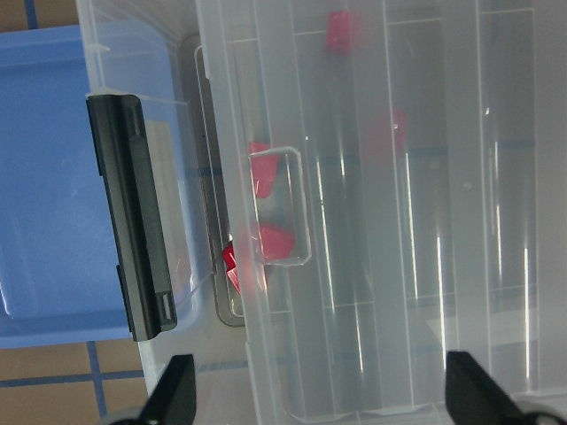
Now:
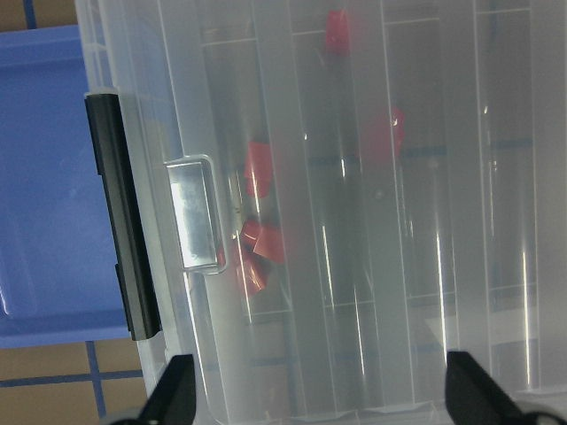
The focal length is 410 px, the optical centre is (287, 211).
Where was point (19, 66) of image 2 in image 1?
[20, 67]
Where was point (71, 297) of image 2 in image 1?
[72, 297]
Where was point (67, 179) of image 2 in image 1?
[68, 179]
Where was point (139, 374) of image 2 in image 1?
[140, 375]
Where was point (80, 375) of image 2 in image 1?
[81, 375]
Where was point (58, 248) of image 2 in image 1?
[60, 248]
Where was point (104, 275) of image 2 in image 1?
[105, 276]
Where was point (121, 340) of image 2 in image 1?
[123, 340]
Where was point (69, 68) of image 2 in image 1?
[70, 68]
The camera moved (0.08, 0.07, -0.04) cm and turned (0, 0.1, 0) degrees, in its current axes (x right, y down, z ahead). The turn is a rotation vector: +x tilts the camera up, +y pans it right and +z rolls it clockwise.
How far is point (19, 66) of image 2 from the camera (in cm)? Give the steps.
In image 1: (20, 67)
Lens distortion: small
Corrected for the turn = (20, 67) rotated by (0, -0.1, 0) degrees = (19, 67)
Disparity in y = 67 - 66 = 1 px, too small to triangulate
Estimated depth ≈ 43.2 cm
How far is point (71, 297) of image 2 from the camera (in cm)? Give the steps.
In image 1: (72, 297)
Lens distortion: small
Corrected for the turn = (72, 297) rotated by (0, -0.1, 0) degrees = (71, 297)
Disparity in x = 71 - 71 = 0 px, too small to triangulate
Estimated depth ≈ 47.6 cm
